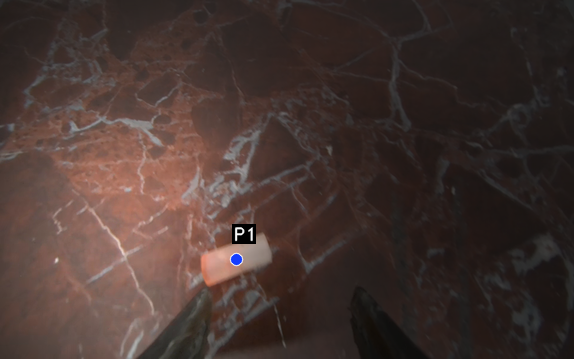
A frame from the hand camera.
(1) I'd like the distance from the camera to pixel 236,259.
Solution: 11.6 centimeters
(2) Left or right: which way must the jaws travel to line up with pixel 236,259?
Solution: left
